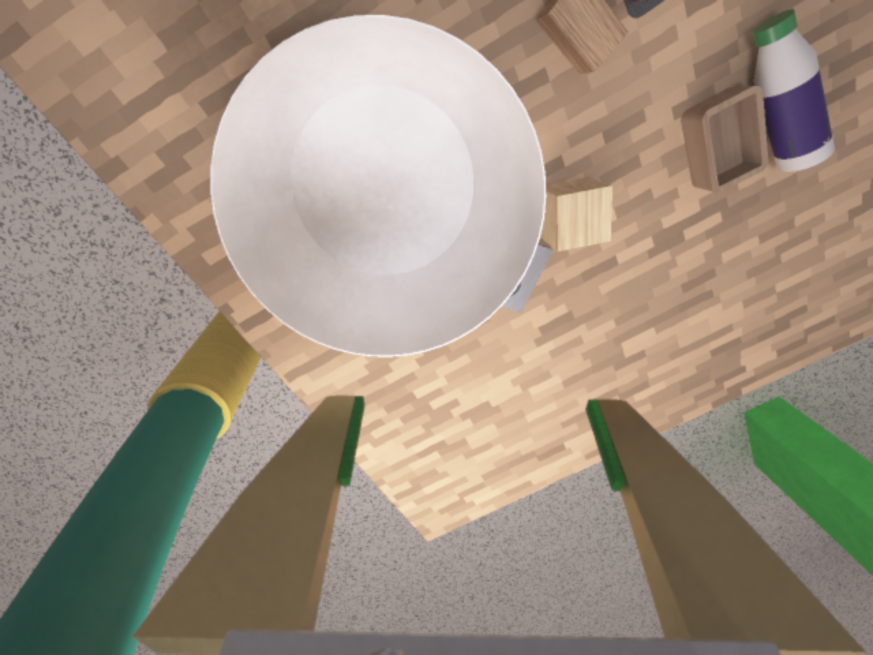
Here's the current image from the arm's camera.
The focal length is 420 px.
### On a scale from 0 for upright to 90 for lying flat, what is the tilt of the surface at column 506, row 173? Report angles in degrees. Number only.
16

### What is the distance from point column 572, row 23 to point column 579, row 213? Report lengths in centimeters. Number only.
15.5

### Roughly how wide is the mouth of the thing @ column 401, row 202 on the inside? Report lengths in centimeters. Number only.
23.9

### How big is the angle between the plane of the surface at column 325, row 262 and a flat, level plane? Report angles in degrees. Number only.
60

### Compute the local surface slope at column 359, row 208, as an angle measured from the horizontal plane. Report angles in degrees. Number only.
0

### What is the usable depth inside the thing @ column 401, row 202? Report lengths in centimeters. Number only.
12.0

